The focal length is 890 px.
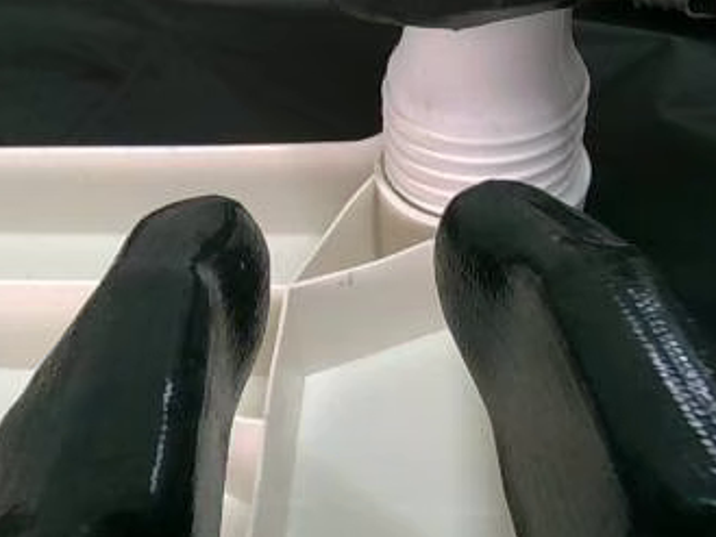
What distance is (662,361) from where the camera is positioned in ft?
0.218

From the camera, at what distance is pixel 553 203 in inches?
3.58

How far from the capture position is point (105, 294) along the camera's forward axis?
74mm

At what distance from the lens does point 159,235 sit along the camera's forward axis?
3.32 inches

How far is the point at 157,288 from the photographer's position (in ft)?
0.241

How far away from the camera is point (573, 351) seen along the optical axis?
0.069 m

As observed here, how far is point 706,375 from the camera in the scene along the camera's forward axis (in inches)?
2.60

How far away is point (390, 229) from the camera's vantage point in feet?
0.710
